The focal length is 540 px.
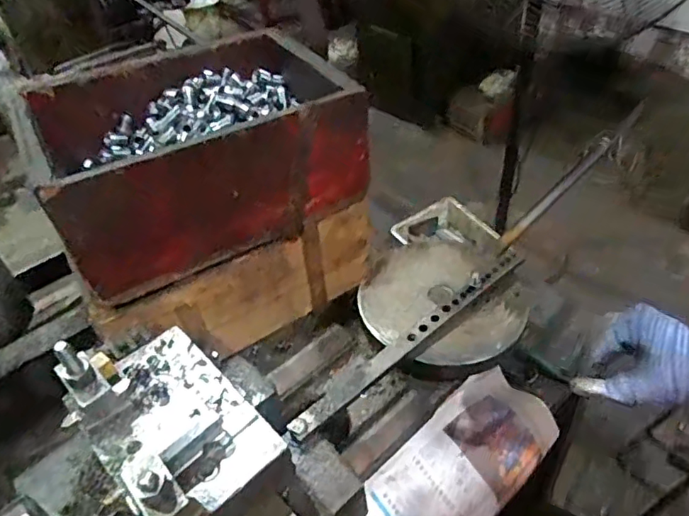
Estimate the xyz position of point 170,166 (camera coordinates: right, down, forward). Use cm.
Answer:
(-17.0, -9.0, 54.6)

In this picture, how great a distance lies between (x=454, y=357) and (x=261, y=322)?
0.29 meters

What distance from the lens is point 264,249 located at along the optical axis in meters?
0.68

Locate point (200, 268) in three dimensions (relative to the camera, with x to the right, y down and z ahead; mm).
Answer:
(-164, 12, 640)

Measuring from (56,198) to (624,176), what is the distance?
213.1 cm

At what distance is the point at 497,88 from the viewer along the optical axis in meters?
2.50

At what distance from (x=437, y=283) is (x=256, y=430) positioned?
0.896ft

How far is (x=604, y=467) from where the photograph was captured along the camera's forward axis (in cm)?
135.8

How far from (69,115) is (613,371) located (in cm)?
67.4

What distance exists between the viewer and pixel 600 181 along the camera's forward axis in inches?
83.48

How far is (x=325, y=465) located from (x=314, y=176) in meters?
0.32

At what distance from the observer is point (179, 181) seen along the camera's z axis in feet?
1.83

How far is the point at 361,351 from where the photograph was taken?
0.61m

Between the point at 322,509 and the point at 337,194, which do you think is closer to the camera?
the point at 322,509

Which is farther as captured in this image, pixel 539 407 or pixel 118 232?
pixel 539 407

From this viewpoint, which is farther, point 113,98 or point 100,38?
point 100,38

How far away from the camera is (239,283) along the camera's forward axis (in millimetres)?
687

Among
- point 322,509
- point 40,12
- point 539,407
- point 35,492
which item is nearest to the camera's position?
point 322,509

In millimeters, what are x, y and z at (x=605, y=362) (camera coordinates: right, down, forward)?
(218, 87, 441)

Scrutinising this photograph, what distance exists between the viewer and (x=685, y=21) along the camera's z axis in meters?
2.31

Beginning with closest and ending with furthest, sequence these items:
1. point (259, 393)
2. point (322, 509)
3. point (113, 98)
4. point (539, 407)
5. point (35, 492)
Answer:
point (322, 509) < point (259, 393) < point (539, 407) < point (113, 98) < point (35, 492)

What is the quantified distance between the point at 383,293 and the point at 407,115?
2195 mm

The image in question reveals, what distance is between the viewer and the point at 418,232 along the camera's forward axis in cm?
88.2
